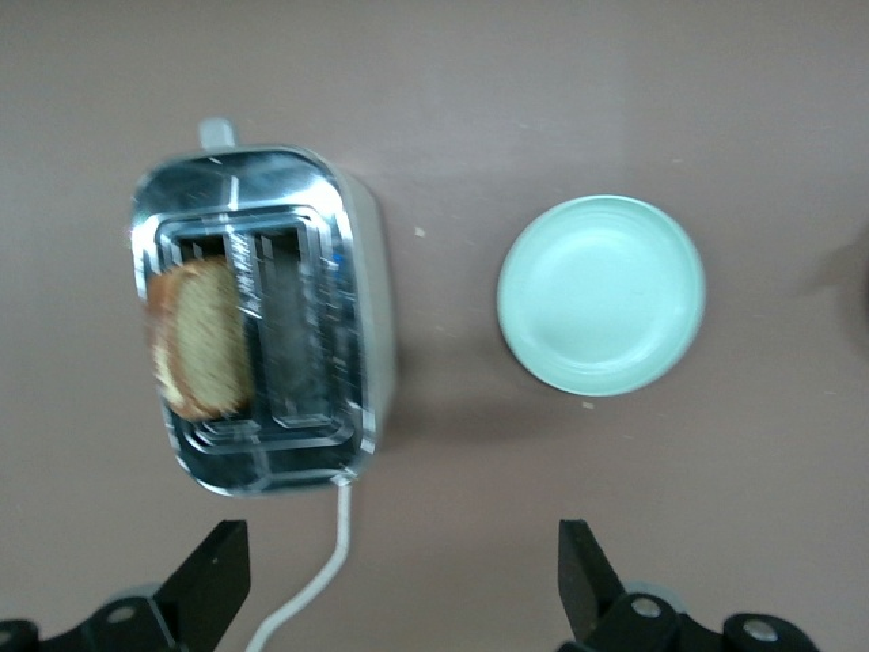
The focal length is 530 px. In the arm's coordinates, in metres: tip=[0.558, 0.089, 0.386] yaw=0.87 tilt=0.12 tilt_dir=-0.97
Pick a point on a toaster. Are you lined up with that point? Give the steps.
Toaster: pixel (356, 272)
Spot straight below the gripper: (441, 315)
Error right in the image ≈ -0.053 m
Error up in the image ≈ 0.061 m
Image right, in the arm's axes = (cos(yaw), sin(yaw)) = (cos(0.87), sin(0.87)) = (0.645, 0.764)
Image up, in the arm's axes = (-sin(yaw), cos(yaw)) = (-0.764, 0.645)
Move = error right · image right + error up · image up = -0.053 · (0.645, 0.764) + 0.061 · (-0.764, 0.645) = (-0.081, -0.001) m
New position = tip + move = (0.558, 0.089) + (-0.081, -0.001) = (0.477, 0.088) m
Length of the move = √((-0.081)² + (-0.001)²) = 0.081 m
Lined up (within 0.02 m)? 0.081 ≥ 0.02, so no
